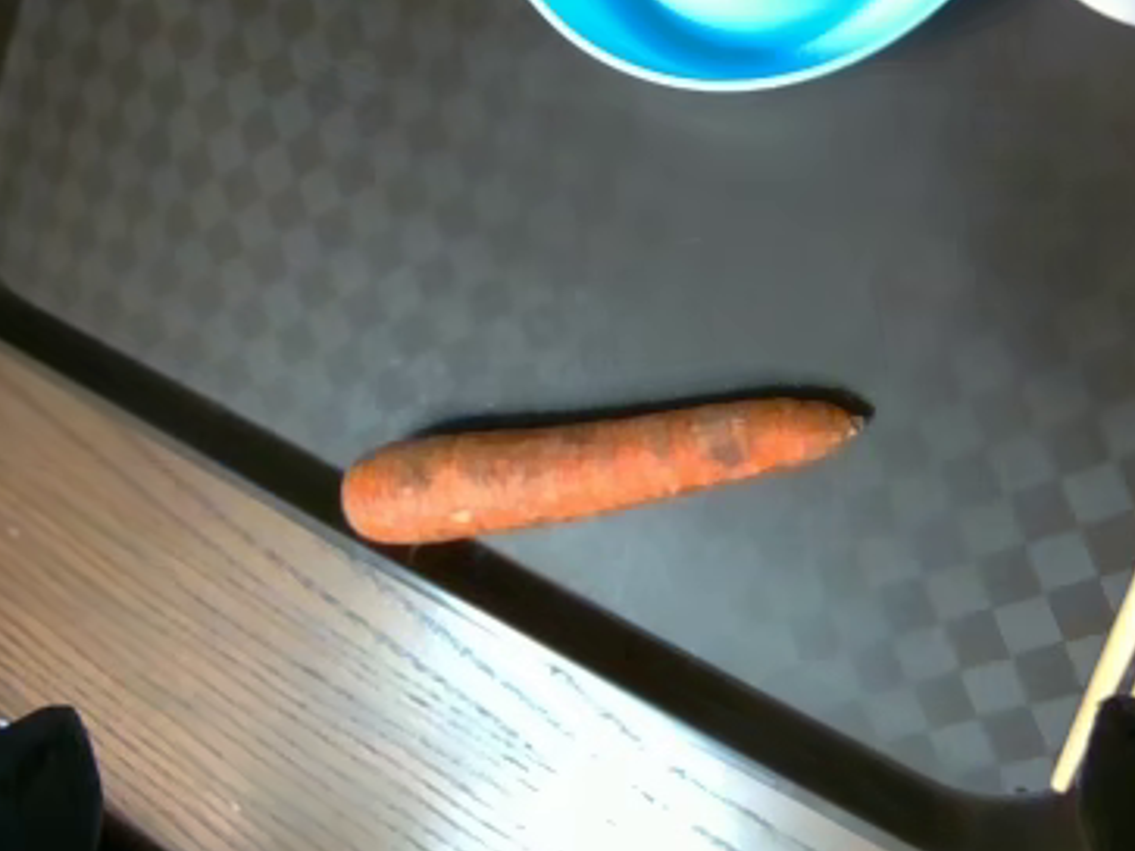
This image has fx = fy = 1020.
- In image pixel coordinates, with x growing rightward, does the carrot at pixel (454, 486) have a smaller x value than the small pale-blue cup at pixel (661, 20)?
Options: yes | no
- yes
- Which way does the carrot at pixel (454, 486) slide in the picture if it's pulled toward the small pale-blue cup at pixel (661, 20), right or left?
Options: left | right
- right
